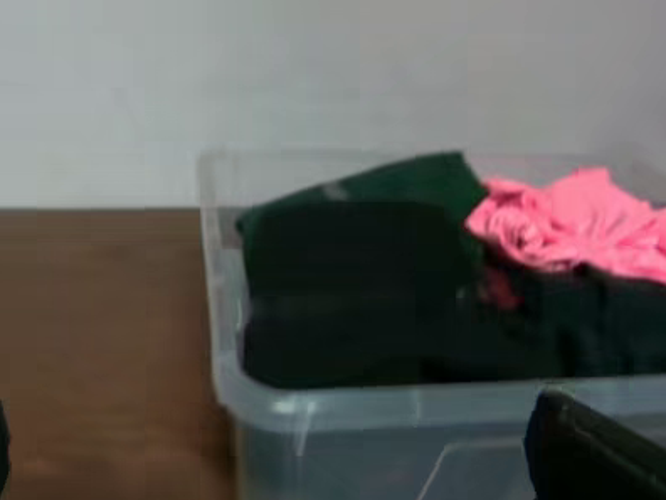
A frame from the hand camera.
| measured depth of the container at (387, 416) (centimetres) | 20 |
| range to the white wall at (52, 61) (centimetres) | 51 |
| farther item, the spot at pixel (414, 408) vs the spot at pixel (244, 255) | spot at pixel (244, 255) |
| estimated depth of the spot at pixel (264, 339) (centimetres) | 25 |
